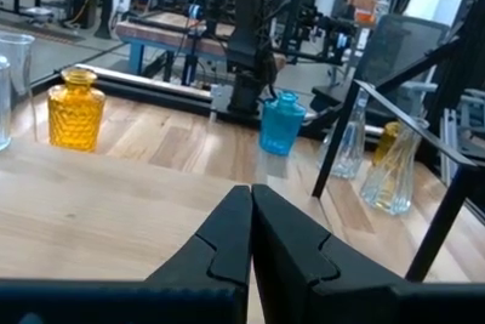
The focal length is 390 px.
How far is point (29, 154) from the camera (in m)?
0.40
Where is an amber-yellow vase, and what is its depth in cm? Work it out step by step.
Location: (76, 101)
Opposite edges: (49, 108), (103, 108)
Size in the image = 103 - 49 = 54 px
Real size ≈ 6.8 cm
Distance from the camera = focal length × real size / size in the image = 390 × 6.8 / 54 = 49.1 cm
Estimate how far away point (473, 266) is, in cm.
44.9
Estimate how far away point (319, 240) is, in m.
0.07
